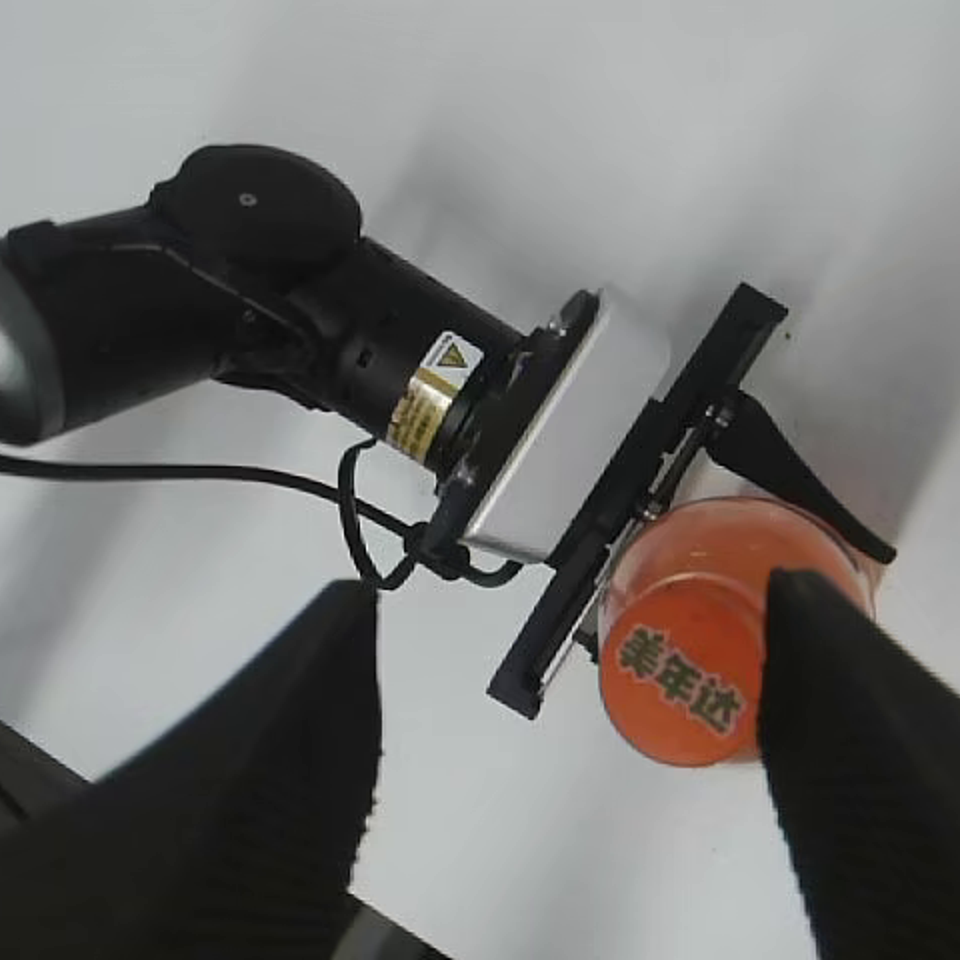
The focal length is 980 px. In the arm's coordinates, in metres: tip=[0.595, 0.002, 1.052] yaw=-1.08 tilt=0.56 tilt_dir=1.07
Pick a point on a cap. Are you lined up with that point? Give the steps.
Cap: pixel (689, 671)
Going straight down, the gripper lands at: (693, 583)
Error right in the image ≈ 0.000 m
Error up in the image ≈ -0.017 m
Image right, in the arm's axes = (cos(yaw), sin(yaw)) = (cos(-1.08), sin(-1.08)) = (0.471, -0.882)
Image up, in the arm's axes = (-sin(yaw), cos(yaw)) = (0.882, 0.471)
Move = error right · image right + error up · image up = 0.000 · (0.471, -0.882) + (-0.017) · (0.882, 0.471) = (-0.015, -0.008) m
Target = tip + move = (0.595, 0.002) + (-0.015, -0.008) = (0.580, -0.006) m
Length of the move = √((-0.015)² + (-0.008)²) = 0.017 m
Lined up (within 0.02 m)? 0.017 < 0.02, so yes
